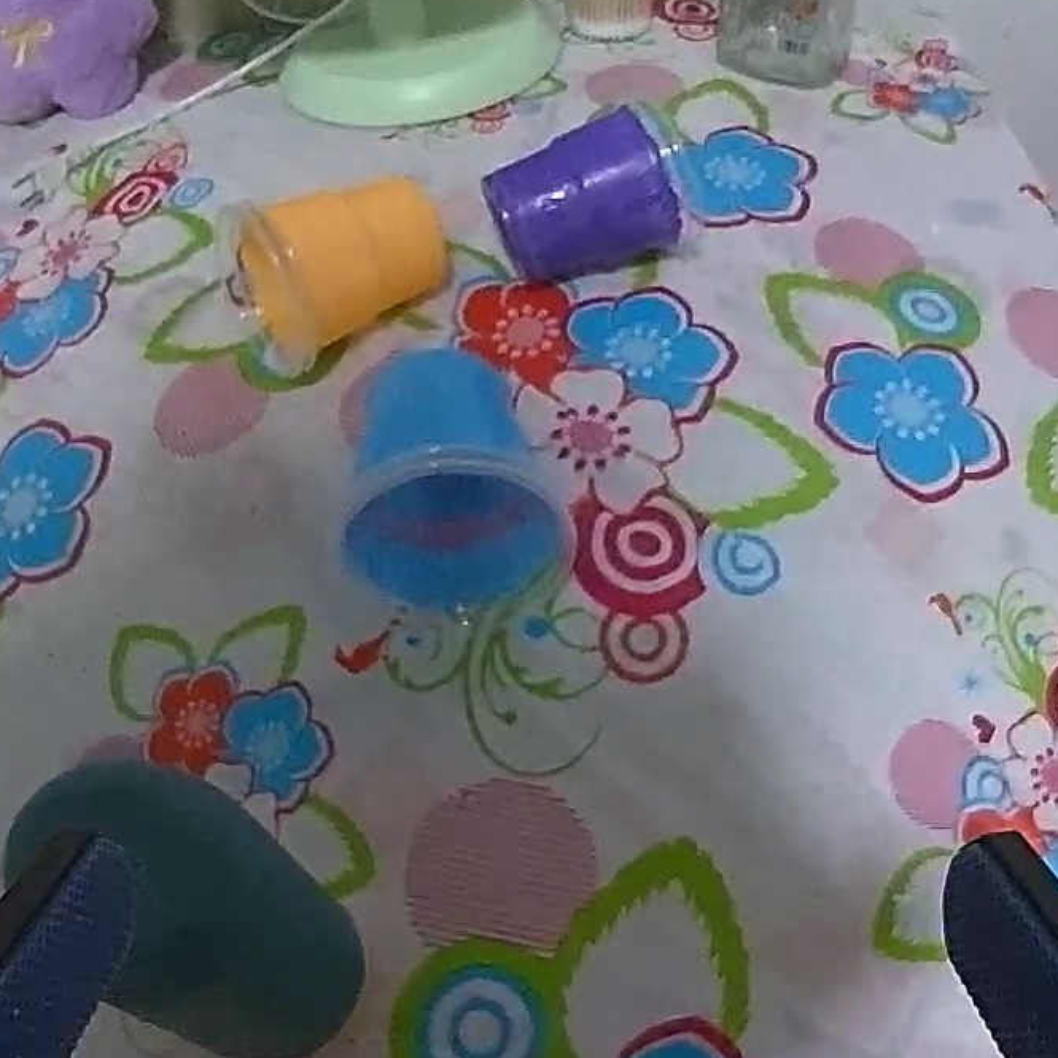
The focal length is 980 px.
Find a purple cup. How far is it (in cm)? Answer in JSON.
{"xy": [586, 196], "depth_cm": 38.6}
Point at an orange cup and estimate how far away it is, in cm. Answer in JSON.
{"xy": [339, 260], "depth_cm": 36.9}
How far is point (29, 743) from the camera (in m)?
0.32
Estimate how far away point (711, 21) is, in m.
0.57
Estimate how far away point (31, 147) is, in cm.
55.4
